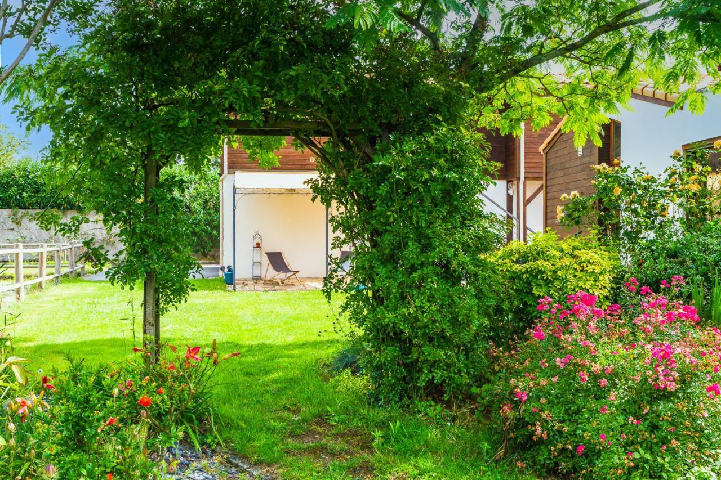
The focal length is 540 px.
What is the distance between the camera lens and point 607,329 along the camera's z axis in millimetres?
4324

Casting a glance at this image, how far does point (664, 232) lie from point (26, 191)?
64.7 ft

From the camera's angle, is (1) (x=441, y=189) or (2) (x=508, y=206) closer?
(1) (x=441, y=189)

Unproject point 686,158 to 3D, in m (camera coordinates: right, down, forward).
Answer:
(3.90, -0.98, 6.41)

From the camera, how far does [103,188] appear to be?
155 inches

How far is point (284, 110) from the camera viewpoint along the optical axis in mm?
4246

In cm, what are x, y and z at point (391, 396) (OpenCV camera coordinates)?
(25, 125, 428)

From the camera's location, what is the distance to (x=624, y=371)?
130 inches

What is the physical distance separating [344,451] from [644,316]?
234 cm

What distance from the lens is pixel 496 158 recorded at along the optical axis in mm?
16266

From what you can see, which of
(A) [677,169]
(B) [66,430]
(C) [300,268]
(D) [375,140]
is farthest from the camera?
(C) [300,268]

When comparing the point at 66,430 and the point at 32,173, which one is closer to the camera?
the point at 66,430

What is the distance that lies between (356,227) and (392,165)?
0.66 metres

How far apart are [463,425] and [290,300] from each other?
23.1 feet

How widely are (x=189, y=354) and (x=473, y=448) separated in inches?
80.1

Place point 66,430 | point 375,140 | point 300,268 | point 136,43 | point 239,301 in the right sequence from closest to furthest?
point 66,430 < point 136,43 < point 375,140 < point 239,301 < point 300,268

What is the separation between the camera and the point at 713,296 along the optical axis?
4652mm

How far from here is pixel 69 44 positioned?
4117 mm

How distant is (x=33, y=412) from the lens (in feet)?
8.99

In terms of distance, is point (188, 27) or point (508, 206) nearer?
point (188, 27)

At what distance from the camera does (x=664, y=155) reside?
8078mm

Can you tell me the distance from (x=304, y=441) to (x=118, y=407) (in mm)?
1402

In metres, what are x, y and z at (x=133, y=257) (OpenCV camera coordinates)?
(-1.67, 0.13, 3.94)
